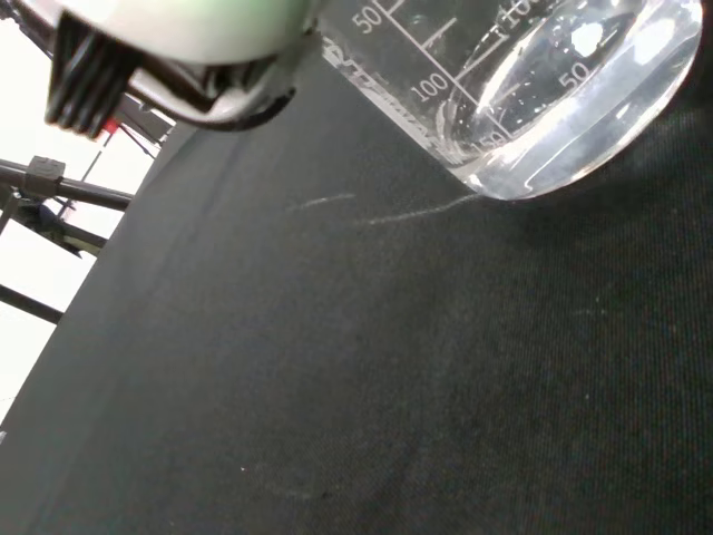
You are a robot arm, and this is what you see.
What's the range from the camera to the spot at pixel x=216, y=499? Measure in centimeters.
19.0 centimeters.
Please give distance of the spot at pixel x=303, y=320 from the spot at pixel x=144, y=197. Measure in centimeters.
42.5 centimeters.
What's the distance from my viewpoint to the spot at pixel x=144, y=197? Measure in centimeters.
59.4 centimeters.
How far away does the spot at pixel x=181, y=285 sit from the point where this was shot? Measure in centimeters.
34.3 centimeters.
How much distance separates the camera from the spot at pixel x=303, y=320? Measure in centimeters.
21.1 centimeters.
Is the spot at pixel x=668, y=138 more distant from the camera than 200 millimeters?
Nope.
